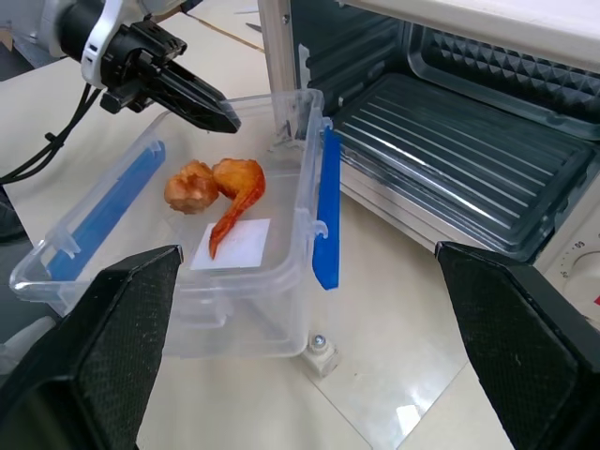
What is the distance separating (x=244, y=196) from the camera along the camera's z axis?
27.2cm

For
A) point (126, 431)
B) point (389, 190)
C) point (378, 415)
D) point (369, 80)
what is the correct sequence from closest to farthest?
1. point (126, 431)
2. point (378, 415)
3. point (389, 190)
4. point (369, 80)

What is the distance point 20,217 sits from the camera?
0.384 metres

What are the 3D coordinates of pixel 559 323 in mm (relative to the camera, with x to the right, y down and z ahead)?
(44, 17, 61)

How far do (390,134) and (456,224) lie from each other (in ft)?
0.395

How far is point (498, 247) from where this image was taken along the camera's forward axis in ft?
0.863

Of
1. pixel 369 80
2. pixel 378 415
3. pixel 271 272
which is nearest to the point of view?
pixel 271 272

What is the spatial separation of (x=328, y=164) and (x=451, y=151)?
0.477ft

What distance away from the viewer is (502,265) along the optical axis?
75 millimetres

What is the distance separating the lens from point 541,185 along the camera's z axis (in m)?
0.292

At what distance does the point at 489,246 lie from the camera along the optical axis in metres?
0.262

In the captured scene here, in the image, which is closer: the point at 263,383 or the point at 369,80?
the point at 263,383

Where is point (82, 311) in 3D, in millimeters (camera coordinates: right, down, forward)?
(-38, 16, 65)

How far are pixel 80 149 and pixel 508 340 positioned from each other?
50.4 cm

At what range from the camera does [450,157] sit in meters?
0.326

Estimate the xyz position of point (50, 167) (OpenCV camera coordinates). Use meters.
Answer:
(-0.291, -0.067, 0.438)

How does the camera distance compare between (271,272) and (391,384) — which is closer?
(271,272)

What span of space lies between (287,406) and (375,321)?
0.086 metres

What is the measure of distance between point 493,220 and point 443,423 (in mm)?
148

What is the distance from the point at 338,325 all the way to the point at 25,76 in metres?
0.662

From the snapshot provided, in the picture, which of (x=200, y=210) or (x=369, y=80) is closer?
(x=200, y=210)

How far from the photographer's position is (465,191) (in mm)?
298

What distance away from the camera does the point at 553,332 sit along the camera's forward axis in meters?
0.060
